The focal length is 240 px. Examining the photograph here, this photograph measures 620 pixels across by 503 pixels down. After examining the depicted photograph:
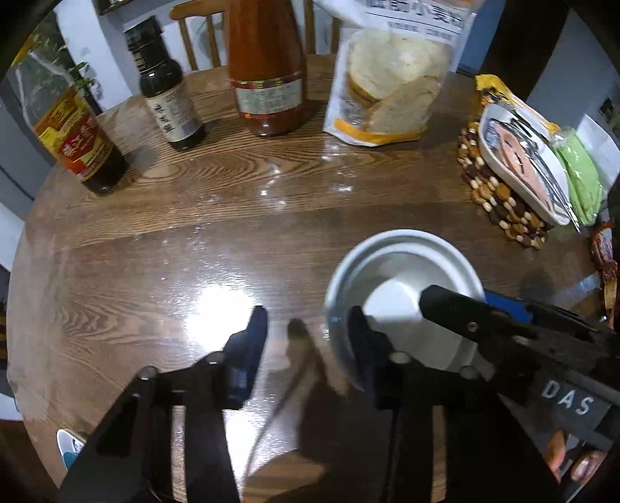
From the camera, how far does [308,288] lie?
6.48 inches

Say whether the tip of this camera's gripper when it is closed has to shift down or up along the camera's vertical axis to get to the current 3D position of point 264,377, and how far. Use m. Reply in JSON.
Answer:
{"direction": "down", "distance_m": 0.049}

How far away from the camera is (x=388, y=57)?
4.91 inches

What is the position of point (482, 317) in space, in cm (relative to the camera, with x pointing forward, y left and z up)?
(8.0, -7.4, -2.8)

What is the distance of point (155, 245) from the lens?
176 millimetres

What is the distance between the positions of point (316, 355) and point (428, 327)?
0.078m

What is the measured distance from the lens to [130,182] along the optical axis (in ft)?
0.668

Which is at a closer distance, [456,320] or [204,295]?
[456,320]

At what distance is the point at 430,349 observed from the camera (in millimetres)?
126

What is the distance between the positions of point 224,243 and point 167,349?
95mm

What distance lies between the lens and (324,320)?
0.512 feet

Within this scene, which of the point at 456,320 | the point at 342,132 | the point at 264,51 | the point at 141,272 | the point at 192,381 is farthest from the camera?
the point at 342,132

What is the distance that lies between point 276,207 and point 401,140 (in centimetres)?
14.3

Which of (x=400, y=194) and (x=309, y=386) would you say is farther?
(x=400, y=194)

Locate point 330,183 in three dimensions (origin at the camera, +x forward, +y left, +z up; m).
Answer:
(0.197, -0.016, 0.059)

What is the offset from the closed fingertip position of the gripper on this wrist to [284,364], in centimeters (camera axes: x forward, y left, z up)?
(1.5, 1.7, -4.0)

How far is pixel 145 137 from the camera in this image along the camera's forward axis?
0.760ft

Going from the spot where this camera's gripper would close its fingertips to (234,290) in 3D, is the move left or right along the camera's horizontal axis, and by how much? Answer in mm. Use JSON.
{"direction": "left", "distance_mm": 55}

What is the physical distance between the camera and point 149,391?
5.5 centimetres

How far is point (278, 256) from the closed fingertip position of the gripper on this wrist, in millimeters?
58

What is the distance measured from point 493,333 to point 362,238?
12.4 cm

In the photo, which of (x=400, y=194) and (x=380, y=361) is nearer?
(x=380, y=361)

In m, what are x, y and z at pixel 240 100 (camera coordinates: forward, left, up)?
(0.173, 0.063, 0.136)

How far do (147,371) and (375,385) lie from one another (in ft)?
0.272

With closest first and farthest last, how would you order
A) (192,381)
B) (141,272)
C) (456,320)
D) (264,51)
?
(192,381) < (456,320) < (264,51) < (141,272)

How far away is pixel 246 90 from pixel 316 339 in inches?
8.00

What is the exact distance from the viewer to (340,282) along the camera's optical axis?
10.3 cm
